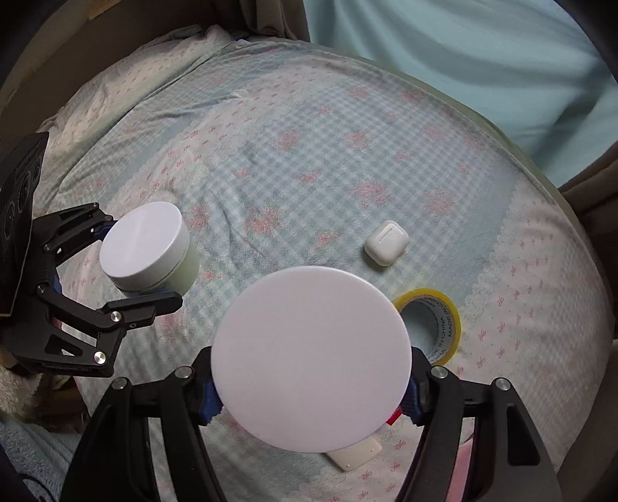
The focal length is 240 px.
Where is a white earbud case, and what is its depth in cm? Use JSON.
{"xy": [387, 242], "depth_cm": 26.0}
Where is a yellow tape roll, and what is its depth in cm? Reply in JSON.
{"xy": [443, 328], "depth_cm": 22.2}
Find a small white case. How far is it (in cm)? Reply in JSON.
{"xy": [355, 458], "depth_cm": 19.6}
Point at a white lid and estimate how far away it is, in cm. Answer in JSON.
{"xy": [311, 355], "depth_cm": 6.8}
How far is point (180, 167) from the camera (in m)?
0.358
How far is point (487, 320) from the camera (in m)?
0.226
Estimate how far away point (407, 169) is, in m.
0.294
